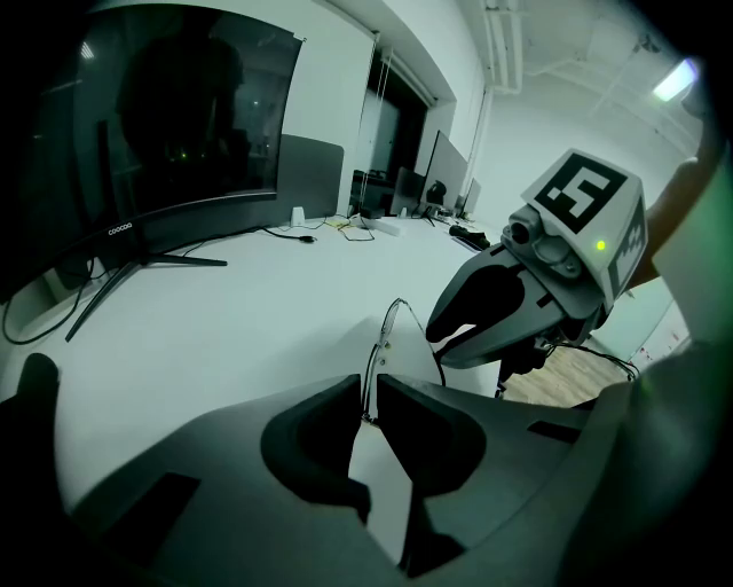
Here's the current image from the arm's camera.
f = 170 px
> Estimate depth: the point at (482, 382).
7.1 inches
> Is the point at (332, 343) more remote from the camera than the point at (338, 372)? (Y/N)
Y
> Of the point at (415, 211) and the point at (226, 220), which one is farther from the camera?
the point at (415, 211)
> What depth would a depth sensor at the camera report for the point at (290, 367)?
6.4 inches
